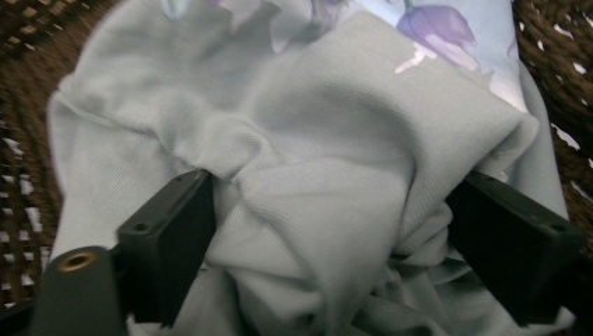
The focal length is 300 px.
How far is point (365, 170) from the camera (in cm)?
8.5
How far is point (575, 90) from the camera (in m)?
0.142
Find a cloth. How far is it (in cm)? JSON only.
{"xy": [339, 137], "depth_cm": 8.7}
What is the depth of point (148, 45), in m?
0.108
